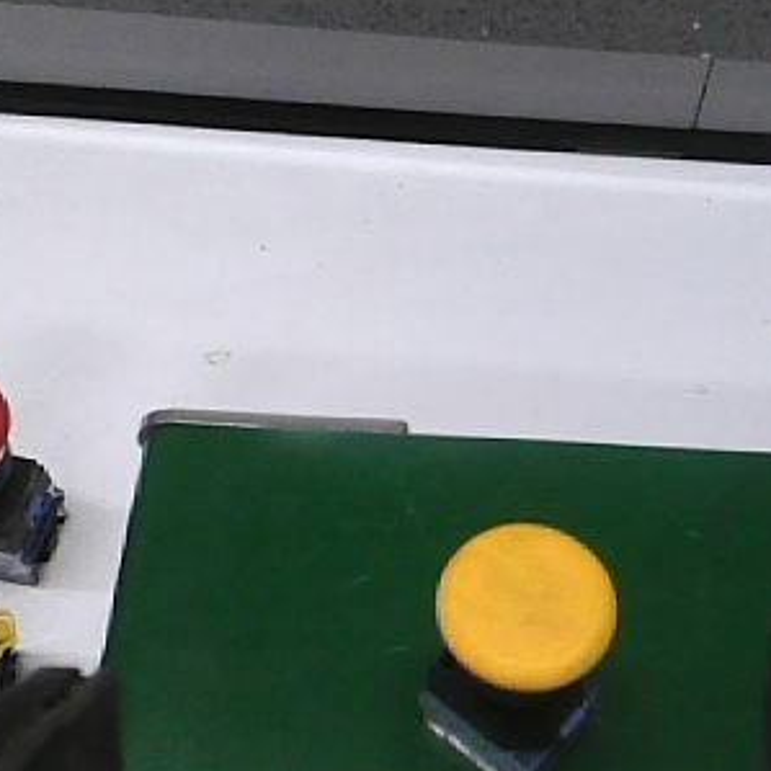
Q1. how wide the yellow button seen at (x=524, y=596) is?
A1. 3.9 centimetres

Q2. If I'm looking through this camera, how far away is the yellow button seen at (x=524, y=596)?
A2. 27.5 centimetres

